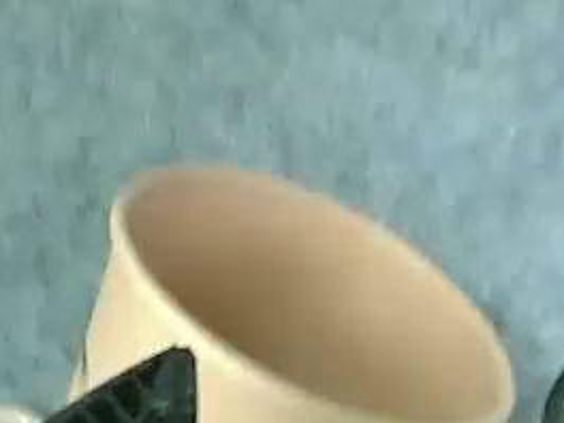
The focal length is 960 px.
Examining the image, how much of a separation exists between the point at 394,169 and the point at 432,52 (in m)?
0.025

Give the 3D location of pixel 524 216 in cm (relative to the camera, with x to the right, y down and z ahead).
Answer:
(4.9, 0.1, 19.5)

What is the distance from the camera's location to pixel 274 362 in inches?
8.40

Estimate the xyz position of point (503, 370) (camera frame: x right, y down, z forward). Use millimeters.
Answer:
(44, 31, 192)

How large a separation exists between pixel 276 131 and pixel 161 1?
0.129 feet

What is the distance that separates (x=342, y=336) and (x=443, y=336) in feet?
0.072

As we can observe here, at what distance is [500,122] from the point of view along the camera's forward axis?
0.194 m

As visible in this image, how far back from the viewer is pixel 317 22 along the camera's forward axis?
0.203 meters

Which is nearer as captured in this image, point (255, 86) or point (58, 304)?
point (255, 86)

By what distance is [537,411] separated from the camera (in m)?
0.200

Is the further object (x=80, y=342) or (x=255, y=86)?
(x=80, y=342)

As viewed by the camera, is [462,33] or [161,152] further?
[161,152]

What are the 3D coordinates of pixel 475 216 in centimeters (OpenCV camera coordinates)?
(4.0, 0.1, 19.8)

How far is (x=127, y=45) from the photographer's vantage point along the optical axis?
0.716 feet

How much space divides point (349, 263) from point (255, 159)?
31mm

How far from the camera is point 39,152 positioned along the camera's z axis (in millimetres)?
230

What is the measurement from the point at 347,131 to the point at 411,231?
25 millimetres

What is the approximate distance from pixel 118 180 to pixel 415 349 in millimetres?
79

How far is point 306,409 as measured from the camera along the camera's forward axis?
0.155 m

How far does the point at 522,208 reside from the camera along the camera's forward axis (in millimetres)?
195

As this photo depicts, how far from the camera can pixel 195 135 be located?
216 mm
